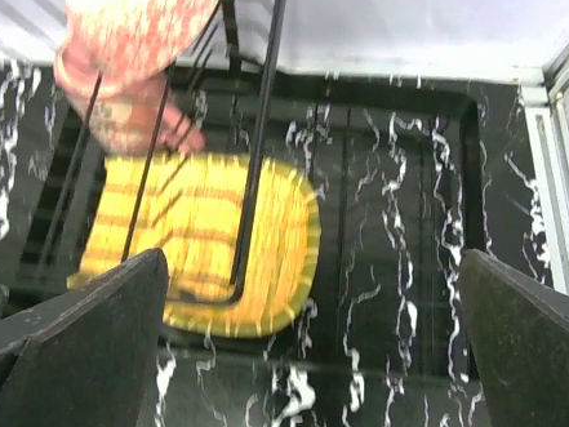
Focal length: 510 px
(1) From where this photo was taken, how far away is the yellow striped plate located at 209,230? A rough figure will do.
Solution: 0.49m.
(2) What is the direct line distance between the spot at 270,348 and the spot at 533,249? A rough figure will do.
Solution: 0.29m.
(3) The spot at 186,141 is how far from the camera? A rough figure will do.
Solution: 0.48m.
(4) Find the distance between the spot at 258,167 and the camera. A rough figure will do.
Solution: 0.28m.
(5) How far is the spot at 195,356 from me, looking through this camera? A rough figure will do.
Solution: 0.49m.
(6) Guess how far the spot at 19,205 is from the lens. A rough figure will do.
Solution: 0.54m.
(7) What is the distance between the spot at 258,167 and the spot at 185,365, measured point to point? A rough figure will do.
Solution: 0.27m.
